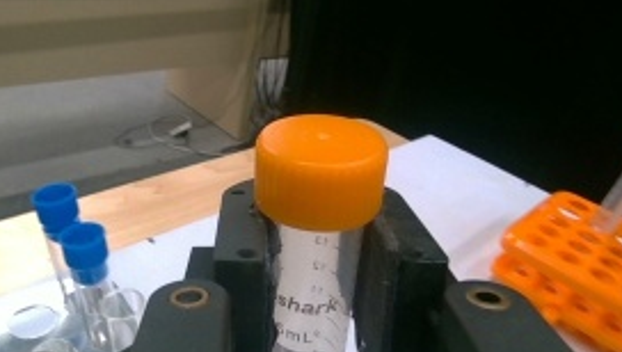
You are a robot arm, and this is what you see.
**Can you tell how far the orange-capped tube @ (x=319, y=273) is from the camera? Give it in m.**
~0.093 m

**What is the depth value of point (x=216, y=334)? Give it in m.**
~0.063 m

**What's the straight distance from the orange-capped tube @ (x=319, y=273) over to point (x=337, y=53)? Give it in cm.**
~143.4 cm

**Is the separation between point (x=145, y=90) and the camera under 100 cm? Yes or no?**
no

